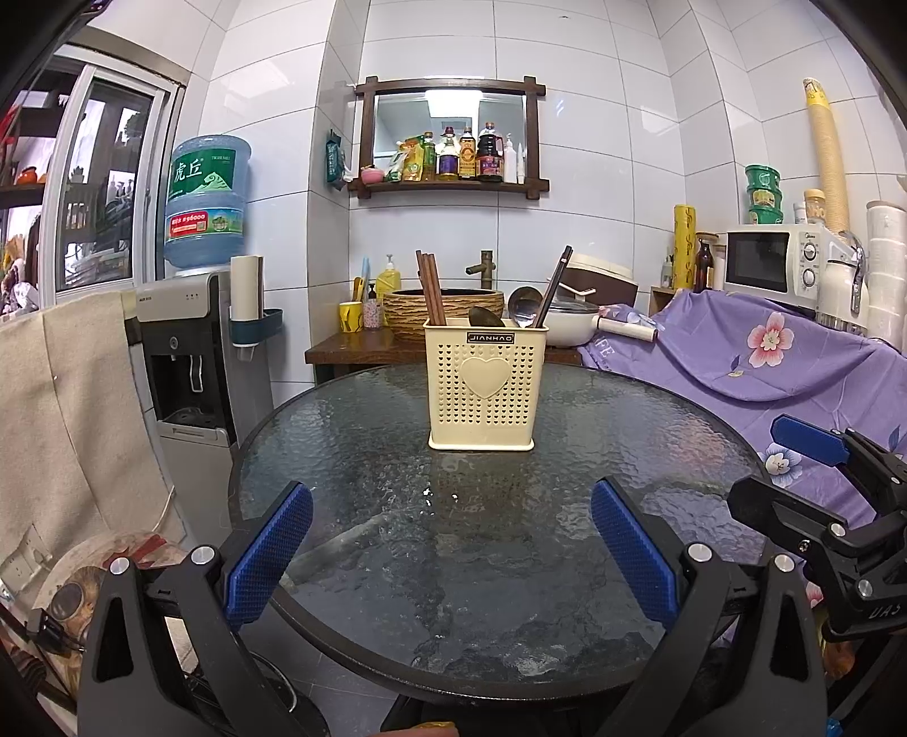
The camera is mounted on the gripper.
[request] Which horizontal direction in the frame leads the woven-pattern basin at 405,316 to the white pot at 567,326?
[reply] Right
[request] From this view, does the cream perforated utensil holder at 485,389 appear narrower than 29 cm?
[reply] Yes
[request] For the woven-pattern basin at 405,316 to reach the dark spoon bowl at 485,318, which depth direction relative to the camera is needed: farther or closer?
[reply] Closer
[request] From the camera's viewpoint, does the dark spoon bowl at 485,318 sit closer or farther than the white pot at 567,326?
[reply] Closer
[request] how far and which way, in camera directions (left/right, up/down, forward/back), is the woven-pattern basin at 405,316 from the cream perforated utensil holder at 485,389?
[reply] 17 cm left, then 20 cm up, then 57 cm forward
